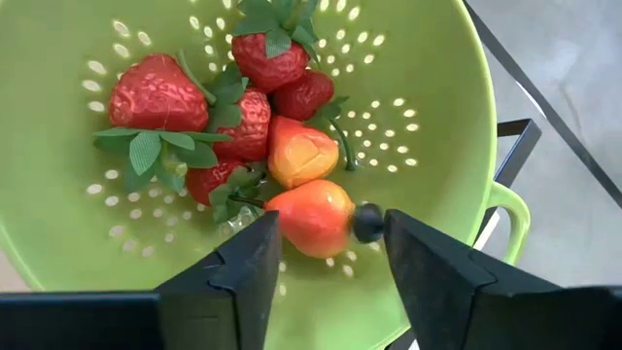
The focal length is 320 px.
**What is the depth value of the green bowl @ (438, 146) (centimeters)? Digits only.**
13.2

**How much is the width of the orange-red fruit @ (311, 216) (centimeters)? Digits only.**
2.9

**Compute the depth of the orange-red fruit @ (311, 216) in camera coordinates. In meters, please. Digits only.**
0.121

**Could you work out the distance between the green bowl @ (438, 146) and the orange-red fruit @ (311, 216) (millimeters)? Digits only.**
61

